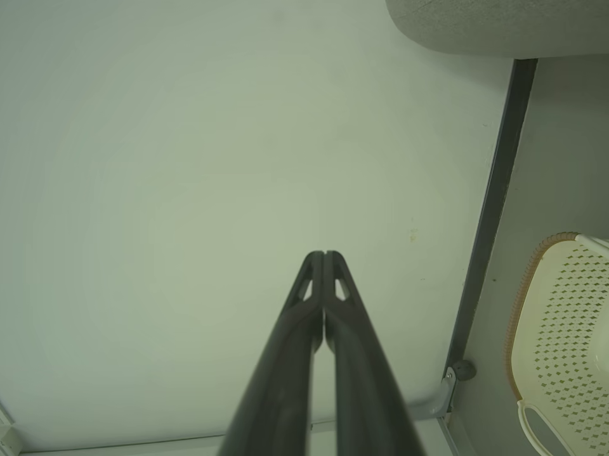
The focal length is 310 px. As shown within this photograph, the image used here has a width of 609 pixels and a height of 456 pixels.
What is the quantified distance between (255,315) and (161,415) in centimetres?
46.4

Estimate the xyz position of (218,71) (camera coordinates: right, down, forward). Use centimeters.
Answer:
(-14.1, -25.9, 54.9)

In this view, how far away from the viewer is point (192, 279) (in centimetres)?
71.7

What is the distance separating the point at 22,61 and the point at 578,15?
722 millimetres

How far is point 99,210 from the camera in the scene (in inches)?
24.96

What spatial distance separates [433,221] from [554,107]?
309 mm

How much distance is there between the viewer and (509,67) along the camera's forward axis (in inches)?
22.26

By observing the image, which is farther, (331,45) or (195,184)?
(195,184)

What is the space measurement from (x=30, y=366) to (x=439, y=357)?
1.11 meters

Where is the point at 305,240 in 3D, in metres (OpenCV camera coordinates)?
(0.002, 0.030, 0.701)

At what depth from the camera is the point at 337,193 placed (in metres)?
0.66

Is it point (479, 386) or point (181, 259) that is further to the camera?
point (479, 386)

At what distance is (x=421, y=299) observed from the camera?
79.8cm

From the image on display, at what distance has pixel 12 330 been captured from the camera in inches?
29.12

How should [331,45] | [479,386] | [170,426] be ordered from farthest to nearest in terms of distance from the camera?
[170,426] > [479,386] > [331,45]

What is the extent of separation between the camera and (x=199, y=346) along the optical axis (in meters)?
0.80

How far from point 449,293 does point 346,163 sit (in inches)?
18.09

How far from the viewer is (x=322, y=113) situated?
59.0cm

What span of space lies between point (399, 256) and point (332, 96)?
1.268 feet

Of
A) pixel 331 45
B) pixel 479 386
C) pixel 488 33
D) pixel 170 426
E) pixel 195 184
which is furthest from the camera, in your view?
pixel 170 426

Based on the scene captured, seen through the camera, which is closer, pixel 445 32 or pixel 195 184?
pixel 445 32

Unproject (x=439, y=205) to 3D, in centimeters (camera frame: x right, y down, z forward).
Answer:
(30.5, -5.2, 68.3)

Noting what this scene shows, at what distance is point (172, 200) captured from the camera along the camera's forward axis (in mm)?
637
